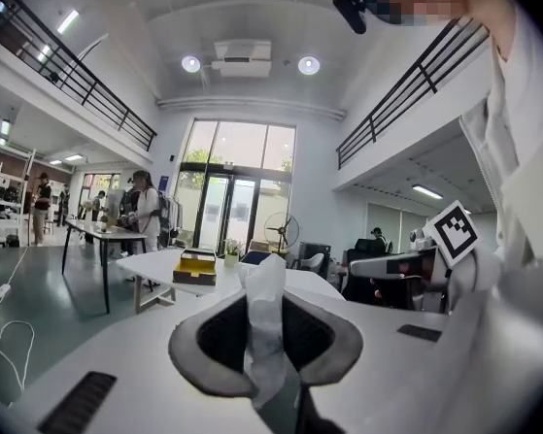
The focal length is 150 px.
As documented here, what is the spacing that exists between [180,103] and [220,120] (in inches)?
59.25

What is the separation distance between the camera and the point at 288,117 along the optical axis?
4.177 meters

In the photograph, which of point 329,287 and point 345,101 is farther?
point 345,101

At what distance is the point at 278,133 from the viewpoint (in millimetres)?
4337

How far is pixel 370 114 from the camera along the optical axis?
2.411m

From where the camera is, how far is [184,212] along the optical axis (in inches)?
154.92

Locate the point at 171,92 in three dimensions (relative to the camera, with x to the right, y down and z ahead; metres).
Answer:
(-3.558, -4.555, 3.622)

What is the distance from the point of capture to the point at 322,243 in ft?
12.910

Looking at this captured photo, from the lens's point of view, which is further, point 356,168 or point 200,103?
point 200,103

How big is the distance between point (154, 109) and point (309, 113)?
17.137 feet

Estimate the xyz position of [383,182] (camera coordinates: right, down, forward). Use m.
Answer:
(2.919, -0.897, 3.287)

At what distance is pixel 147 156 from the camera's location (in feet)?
10.939

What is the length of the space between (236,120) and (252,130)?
67.7 cm

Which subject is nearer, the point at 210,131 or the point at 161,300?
the point at 161,300

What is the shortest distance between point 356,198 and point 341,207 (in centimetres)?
57.7

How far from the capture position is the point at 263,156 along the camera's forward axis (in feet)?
13.815

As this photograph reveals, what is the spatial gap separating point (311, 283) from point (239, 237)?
11.201 ft

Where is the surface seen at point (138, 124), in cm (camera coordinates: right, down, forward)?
(-389.1, -275.6, 289.0)

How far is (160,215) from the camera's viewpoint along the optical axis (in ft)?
5.498

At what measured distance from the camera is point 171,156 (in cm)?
369.9

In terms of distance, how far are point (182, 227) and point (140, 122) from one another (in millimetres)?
3548

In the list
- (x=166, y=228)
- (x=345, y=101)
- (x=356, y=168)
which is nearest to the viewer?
(x=166, y=228)

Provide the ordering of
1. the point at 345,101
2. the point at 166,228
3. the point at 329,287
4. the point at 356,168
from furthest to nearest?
the point at 345,101 → the point at 356,168 → the point at 166,228 → the point at 329,287
